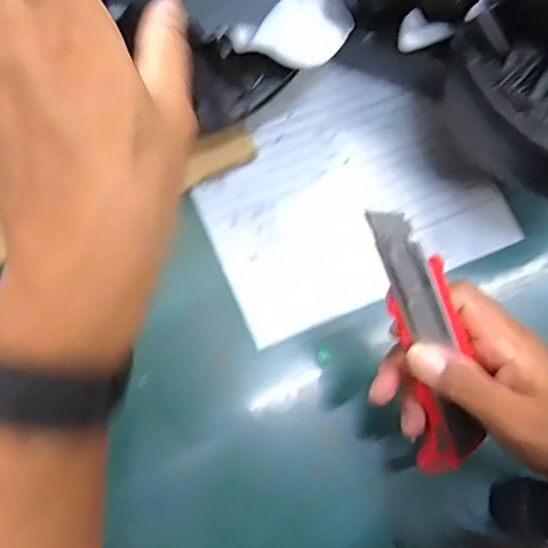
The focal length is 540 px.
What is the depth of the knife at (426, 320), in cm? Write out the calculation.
Edge pixels: (399, 211), (453, 470)
True span across the view ≈ 13.6 cm
Apparent span = √((453 − 399)² + (470 − 211)²) = 265 px
Distance = focal length × true span / apparent span = 540 × 13.6 / 265 = 27.7 cm
